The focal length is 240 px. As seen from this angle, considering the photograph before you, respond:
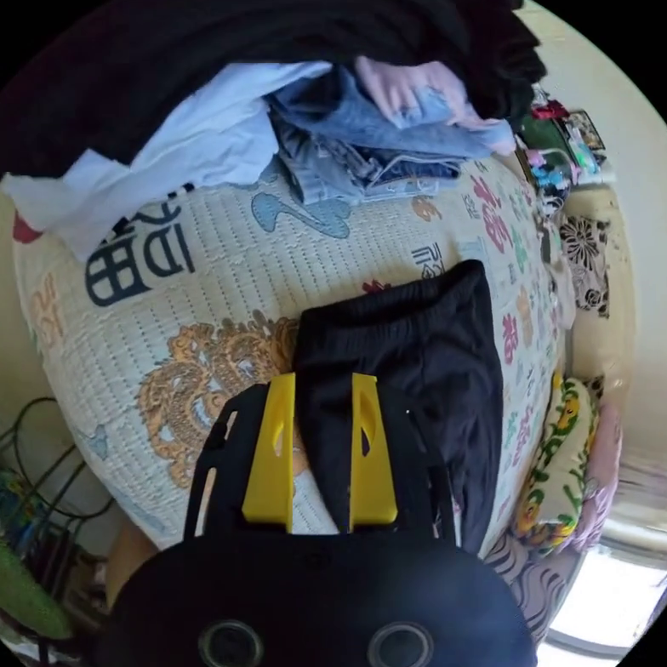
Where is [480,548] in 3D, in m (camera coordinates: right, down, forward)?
(0.584, 0.783, 0.560)

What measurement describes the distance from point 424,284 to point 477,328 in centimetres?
15.6

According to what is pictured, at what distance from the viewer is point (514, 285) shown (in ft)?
1.930

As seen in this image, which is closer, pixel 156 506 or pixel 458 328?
pixel 156 506

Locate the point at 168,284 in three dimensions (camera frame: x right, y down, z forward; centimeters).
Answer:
(-13.4, -4.5, 16.7)

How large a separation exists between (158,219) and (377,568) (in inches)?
10.26

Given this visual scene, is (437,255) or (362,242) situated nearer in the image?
(362,242)

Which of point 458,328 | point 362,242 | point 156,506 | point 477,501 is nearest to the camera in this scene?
point 156,506

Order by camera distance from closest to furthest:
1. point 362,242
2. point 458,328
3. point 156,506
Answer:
point 156,506 → point 362,242 → point 458,328

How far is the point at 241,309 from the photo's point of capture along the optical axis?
0.665ft

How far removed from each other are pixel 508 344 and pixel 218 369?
2.118ft

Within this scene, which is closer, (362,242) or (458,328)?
(362,242)

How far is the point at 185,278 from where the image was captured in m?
0.176

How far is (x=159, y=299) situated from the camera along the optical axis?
162 mm

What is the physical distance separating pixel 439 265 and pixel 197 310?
33.6 centimetres

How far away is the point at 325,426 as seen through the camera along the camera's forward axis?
8.68 inches

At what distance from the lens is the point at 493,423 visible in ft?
1.426

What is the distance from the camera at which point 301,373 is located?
8.72 inches

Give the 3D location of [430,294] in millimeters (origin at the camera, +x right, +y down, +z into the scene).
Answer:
(131, -55, 310)

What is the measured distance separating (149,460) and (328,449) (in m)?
0.170

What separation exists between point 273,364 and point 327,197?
0.596ft

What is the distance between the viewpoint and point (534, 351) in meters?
0.711

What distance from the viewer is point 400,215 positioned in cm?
31.7
